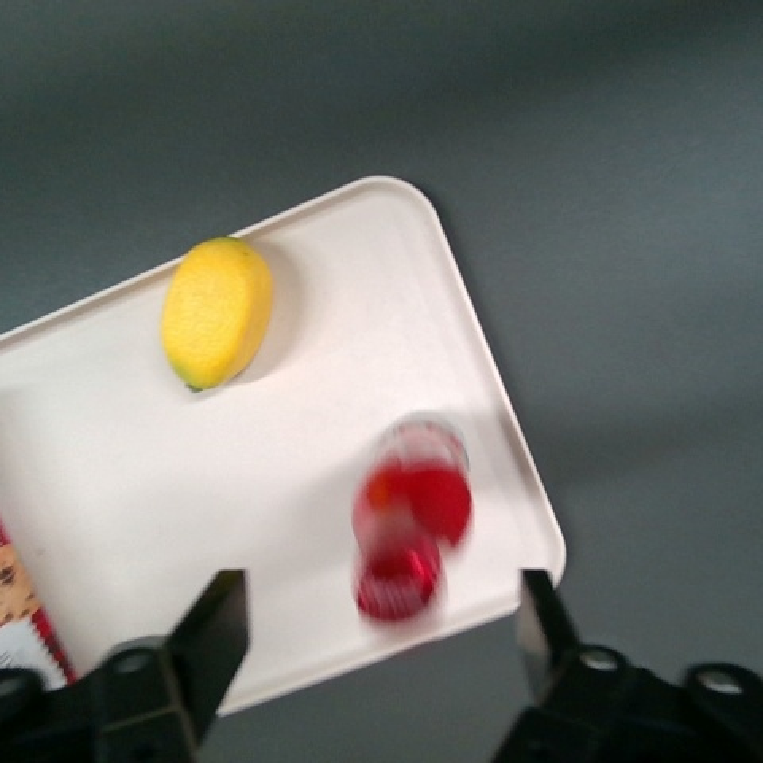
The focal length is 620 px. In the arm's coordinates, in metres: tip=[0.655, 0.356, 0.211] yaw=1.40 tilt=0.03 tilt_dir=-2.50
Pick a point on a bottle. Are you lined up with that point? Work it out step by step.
Bottle: pixel (407, 539)
Where the gripper would land: (400, 465)
Gap right in the image ≈ 0.006 m
Gap up in the image ≈ -0.012 m
Image right, in the arm's axes = (cos(yaw), sin(yaw)) = (cos(1.40), sin(1.40)) = (0.170, 0.985)
Image up, in the arm's axes = (-sin(yaw), cos(yaw)) = (-0.985, 0.170)
Move = gap right · image right + gap up · image up = 0.006 · (0.170, 0.985) + (-0.012) · (-0.985, 0.170) = (0.013, 0.004) m
Goal = tip + move = (0.655, 0.356) + (0.013, 0.004) = (0.668, 0.360) m
Length of the move = √(0.013² + 0.004²) = 0.014 m
Lined up (within 0.02 m)? 0.014 < 0.02, so yes
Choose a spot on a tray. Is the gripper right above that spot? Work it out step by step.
Tray: pixel (107, 509)
Where the gripper would land: (400, 465)
Gap right in the image ≈ -0.181 m
Gap up in the image ≈ -0.043 m
Image right, in the arm's axes = (cos(yaw), sin(yaw)) = (cos(1.40), sin(1.40)) = (0.170, 0.985)
Image up, in the arm's axes = (-sin(yaw), cos(yaw)) = (-0.985, 0.170)
Move = gap right · image right + gap up · image up = -0.181 · (0.170, 0.985) + (-0.043) · (-0.985, 0.170) = (0.012, -0.186) m
Goal = tip + move = (0.655, 0.356) + (0.012, -0.186) = (0.667, 0.170) m
Length of the move = √(0.012² + (-0.186)²) = 0.186 m
Lined up (within 0.02 m)? 0.186 ≥ 0.02, so no
